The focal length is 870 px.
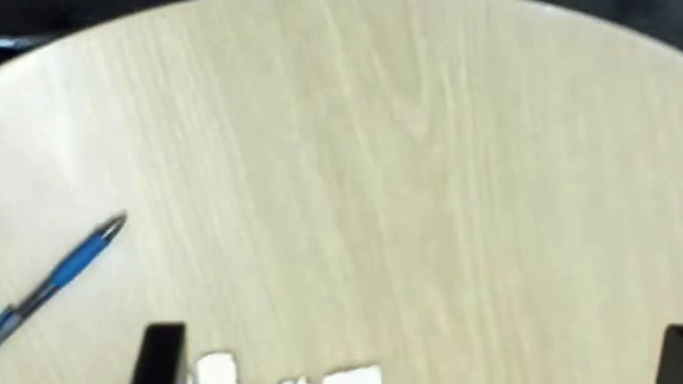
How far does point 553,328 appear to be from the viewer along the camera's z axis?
579mm

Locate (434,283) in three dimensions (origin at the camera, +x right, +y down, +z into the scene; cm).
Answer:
(5.8, 5.9, 55.7)

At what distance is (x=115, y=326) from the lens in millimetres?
526

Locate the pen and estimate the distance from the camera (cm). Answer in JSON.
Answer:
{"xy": [40, 295], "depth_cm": 51.3}

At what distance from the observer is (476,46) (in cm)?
52.5

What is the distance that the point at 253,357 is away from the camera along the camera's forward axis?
1.799 ft

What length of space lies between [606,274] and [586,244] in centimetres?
2.6

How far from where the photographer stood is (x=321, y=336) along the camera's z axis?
553 millimetres

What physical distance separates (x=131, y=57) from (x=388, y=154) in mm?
162

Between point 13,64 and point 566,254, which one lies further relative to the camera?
point 566,254

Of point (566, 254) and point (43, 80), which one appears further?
point (566, 254)

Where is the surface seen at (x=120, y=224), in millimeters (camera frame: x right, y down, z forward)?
(-133, 20, 513)

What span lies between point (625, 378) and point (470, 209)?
16.7cm

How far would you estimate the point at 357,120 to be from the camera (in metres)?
0.52

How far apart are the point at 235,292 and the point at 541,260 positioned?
0.20 m

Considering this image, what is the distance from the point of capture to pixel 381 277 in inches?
21.65

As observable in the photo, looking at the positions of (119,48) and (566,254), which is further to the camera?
(566,254)

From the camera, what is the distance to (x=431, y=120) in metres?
0.53
